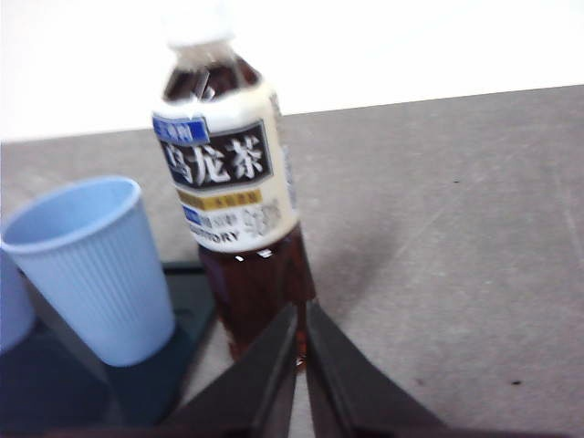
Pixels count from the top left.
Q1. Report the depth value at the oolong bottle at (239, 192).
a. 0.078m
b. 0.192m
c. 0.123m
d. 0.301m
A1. b.

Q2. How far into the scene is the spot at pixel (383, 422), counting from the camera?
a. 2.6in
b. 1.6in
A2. a.

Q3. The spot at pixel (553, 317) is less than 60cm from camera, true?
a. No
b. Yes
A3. b.

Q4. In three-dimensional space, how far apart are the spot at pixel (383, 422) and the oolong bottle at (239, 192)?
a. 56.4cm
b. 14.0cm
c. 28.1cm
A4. b.

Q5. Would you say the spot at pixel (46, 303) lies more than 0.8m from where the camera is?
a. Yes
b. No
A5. b.

